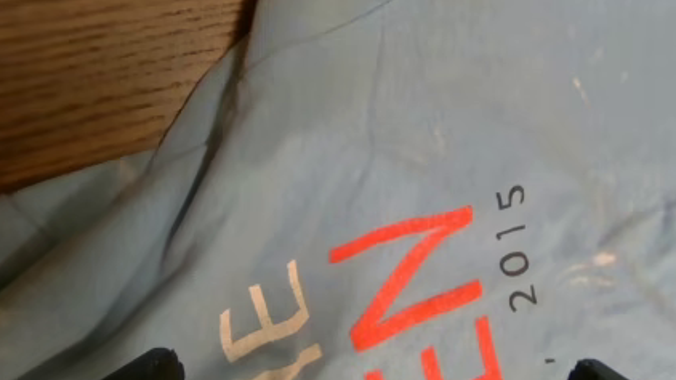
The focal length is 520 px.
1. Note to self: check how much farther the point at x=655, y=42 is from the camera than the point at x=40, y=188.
77 mm
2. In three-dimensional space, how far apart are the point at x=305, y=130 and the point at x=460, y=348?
104 mm
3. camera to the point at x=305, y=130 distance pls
176 mm
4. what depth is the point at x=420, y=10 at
188 mm
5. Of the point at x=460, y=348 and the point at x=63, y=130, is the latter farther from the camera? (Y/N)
N
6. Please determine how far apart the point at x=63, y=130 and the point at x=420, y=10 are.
123 mm
